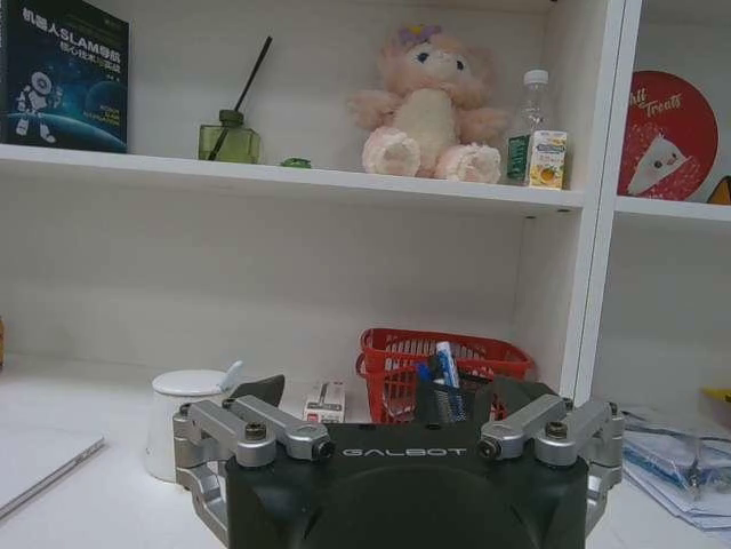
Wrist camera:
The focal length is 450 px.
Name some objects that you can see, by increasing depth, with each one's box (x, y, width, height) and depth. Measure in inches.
white ceramic mug: [145, 369, 83, 114], 17.6 in
black mesh pen holder: [415, 374, 78, 49], 20.1 in
clear plastic bag: [622, 408, 109, 93], 21.1 in
yellow juice carton: [528, 130, 40, 60], 22.2 in
clear plastic bottle: [506, 70, 46, 115], 24.1 in
red plastic basket: [355, 328, 178, 95], 24.2 in
pink plush toy: [350, 26, 157, 157], 25.3 in
small white box: [303, 382, 42, 41], 25.6 in
dark blue book: [0, 0, 129, 153], 26.4 in
green glass bottle: [199, 110, 61, 54], 28.9 in

